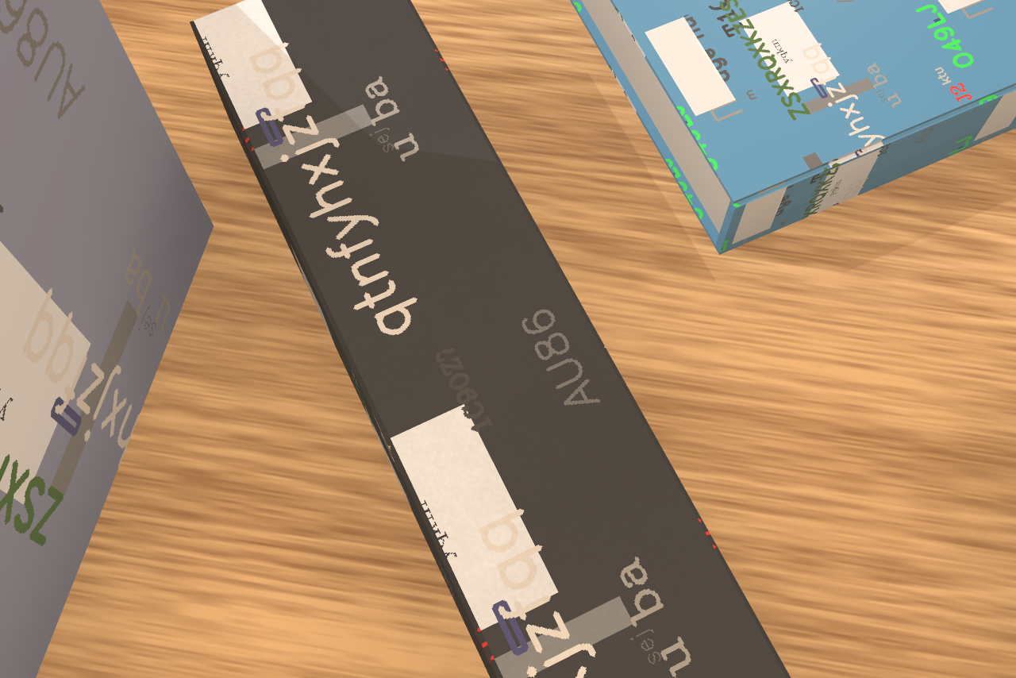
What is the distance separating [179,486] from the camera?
0.766 feet

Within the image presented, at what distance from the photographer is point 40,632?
0.216 m

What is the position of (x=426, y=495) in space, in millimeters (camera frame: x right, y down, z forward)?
(-13, 26, 195)

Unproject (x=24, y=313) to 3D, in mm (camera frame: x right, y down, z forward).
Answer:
(-75, -4, 185)

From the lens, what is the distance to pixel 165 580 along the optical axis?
227mm

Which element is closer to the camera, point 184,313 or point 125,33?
point 184,313

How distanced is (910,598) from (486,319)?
97 mm

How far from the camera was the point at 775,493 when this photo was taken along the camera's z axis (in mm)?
232

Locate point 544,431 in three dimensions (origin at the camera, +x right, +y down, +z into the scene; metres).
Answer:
(0.006, 0.015, 0.199)

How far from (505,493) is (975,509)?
98 mm

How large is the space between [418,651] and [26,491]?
0.075m

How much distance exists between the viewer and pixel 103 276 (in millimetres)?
209

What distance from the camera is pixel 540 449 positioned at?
0.649 ft

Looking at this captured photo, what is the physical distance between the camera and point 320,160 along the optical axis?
0.720 feet

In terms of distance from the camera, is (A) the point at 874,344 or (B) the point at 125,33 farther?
(B) the point at 125,33

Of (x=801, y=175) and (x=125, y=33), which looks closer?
(x=801, y=175)

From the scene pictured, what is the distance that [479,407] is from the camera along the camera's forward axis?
20.1 cm

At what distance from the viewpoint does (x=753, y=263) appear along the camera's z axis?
25.1 centimetres

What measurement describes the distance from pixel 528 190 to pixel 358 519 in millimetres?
80

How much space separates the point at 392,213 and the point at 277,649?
0.083 m

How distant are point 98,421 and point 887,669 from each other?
0.152 metres
